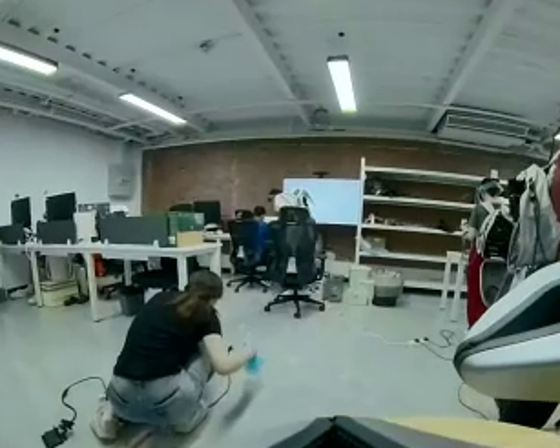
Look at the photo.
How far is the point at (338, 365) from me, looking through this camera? 1.76 m.
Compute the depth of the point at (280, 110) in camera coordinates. 4.62 m.
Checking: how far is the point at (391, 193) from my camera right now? 3.96 m.
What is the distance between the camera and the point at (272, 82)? 3.74 m.
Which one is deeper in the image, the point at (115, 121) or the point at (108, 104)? The point at (115, 121).
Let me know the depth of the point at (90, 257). 2.55 m.
